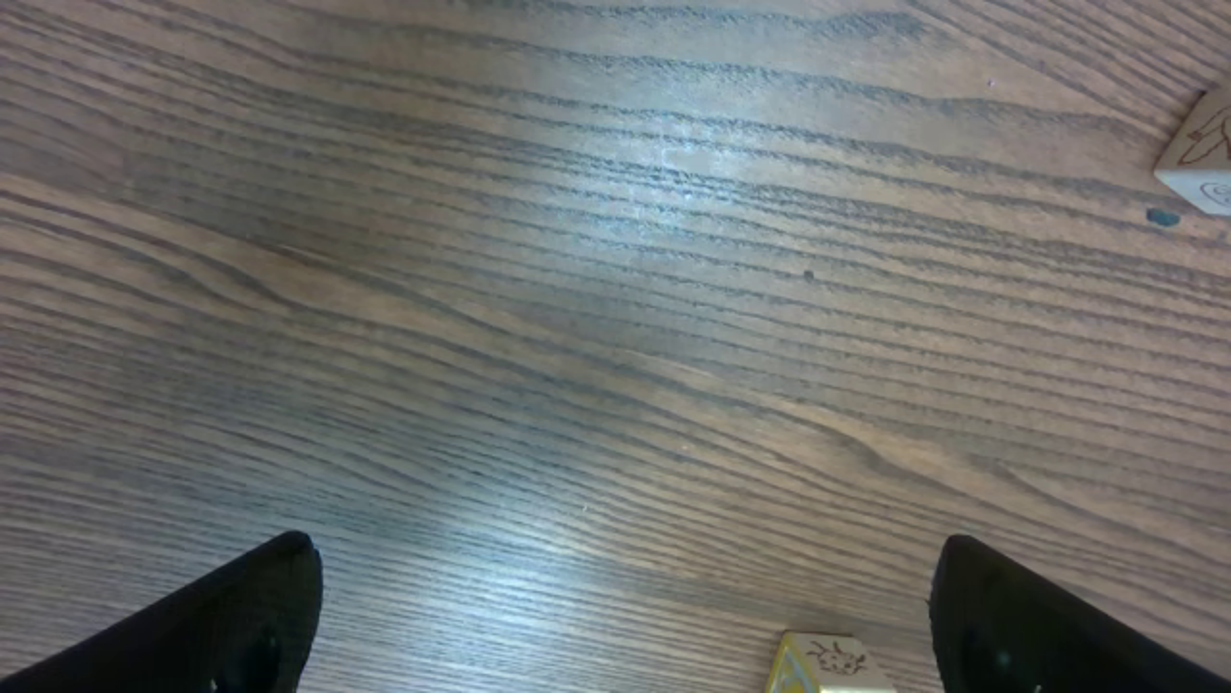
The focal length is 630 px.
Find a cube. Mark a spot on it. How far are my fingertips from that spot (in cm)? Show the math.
Where the fingertips would meet: at (612, 569), depth ~ 9.5 cm
Cube: at (822, 663), depth ~ 22.0 cm
Ahead = object depth - fingertip depth = 22.0 - 9.5 = 12.5 cm
Right of the fingertips ~ 7.3 cm
Down from the fingertips ~ 7.8 cm
Total distance = sqrt(ahead**2 + right**2 + down**2) = sqrt(12.5**2 + 7.3**2 + 7.8**2) = 16.4 cm
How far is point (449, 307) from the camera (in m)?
0.181
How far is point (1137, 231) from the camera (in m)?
0.211
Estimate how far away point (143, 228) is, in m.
0.162
